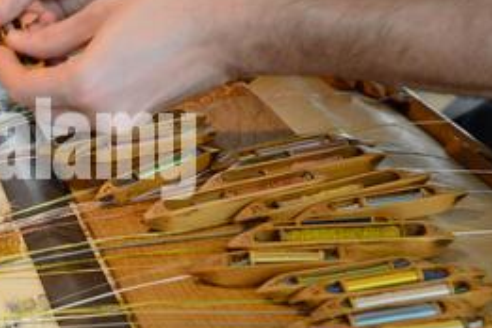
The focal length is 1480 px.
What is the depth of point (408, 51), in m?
0.810
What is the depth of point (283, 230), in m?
0.814
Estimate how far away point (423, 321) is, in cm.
75.1
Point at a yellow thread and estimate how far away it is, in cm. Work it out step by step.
Pixel: (340, 234)
Endpoints: (281, 236), (402, 232)
Span in pixels = √((402 − 281)² + (236 − 232)²) = 121 px
Actual span ≈ 6.6 cm
Distance from the camera = focal length × actual span ÷ span in pixels = 1480 × 6.6 ÷ 121 = 80.7 cm
